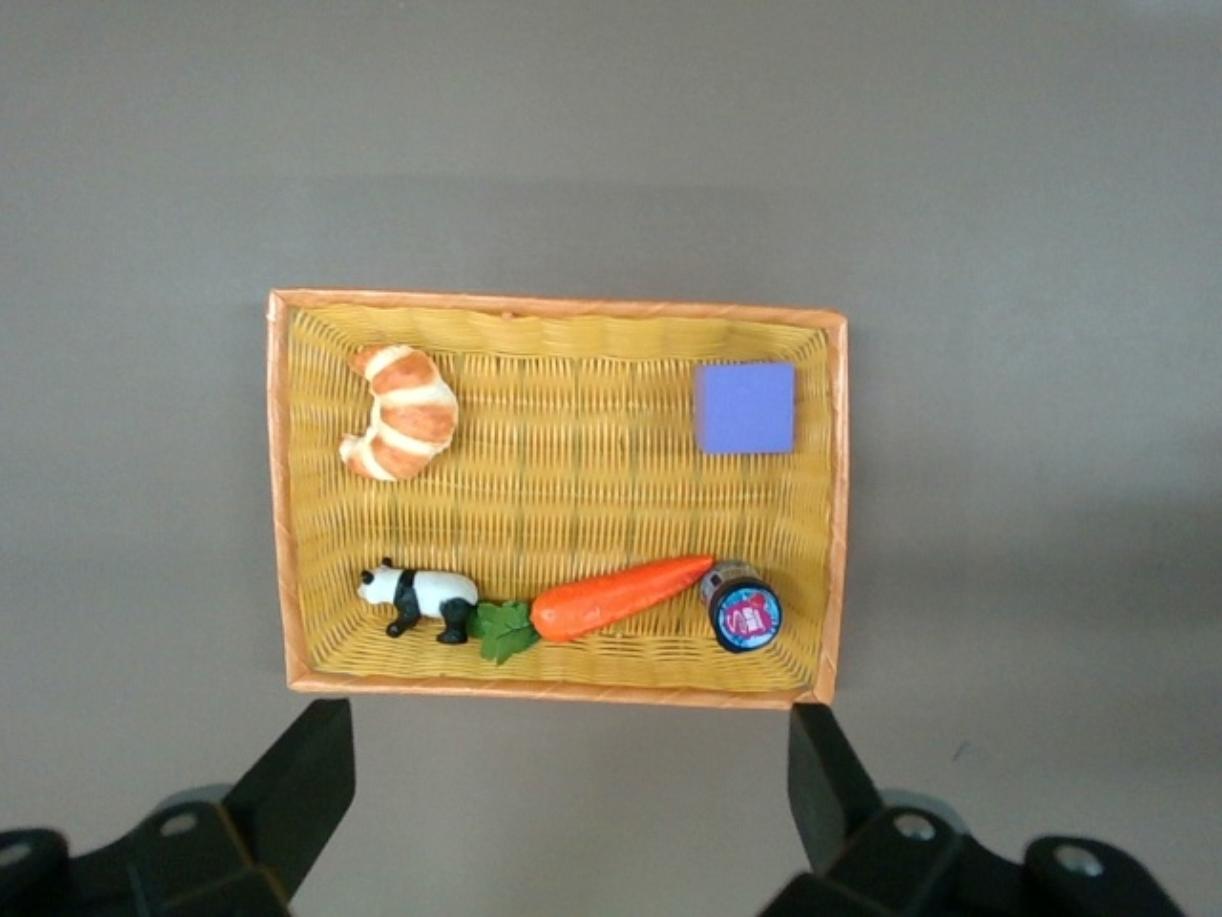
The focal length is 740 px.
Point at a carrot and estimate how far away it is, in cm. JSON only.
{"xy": [583, 606], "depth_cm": 54.9}
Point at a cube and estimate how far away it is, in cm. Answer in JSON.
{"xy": [745, 400], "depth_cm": 50.2}
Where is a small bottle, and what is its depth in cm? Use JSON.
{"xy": [745, 606], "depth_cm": 49.7}
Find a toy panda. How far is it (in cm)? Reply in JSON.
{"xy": [430, 593], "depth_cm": 55.0}
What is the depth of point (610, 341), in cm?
53.5
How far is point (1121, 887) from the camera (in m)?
0.091
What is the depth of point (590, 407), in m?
0.566
